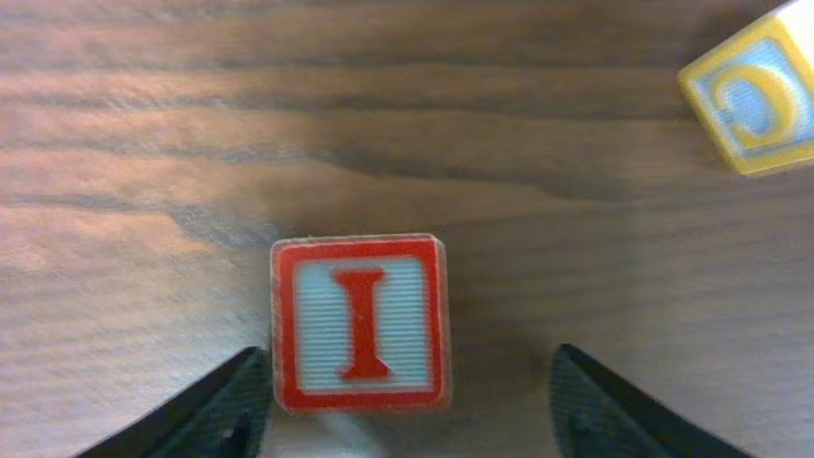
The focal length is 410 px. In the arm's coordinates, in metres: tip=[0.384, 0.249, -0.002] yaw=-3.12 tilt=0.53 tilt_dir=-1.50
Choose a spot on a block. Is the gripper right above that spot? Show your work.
Block: at (360, 341)
Going straight down, the gripper lands at: (402, 378)
Gap right in the image: about -0.007 m
Gap up in the image: about 0.012 m
Image right, in the arm's axes = (cos(yaw), sin(yaw)) = (cos(-3.12), sin(-3.12)) = (-1.000, -0.022)
Image up, in the arm's axes = (-sin(yaw), cos(yaw)) = (0.022, -1.000)
Move = gap right * image right + gap up * image up = -0.007 * (-1.000, -0.022) + 0.012 * (0.022, -1.000) = (0.007, -0.012) m
New position = tip + move = (0.384, 0.249) + (0.007, -0.012) = (0.391, 0.237) m
Distance to move = sqrt(0.007^2 + (-0.012)^2) = 0.014 m
Lined up (within 0.02 m)? 0.014 < 0.02, so yes
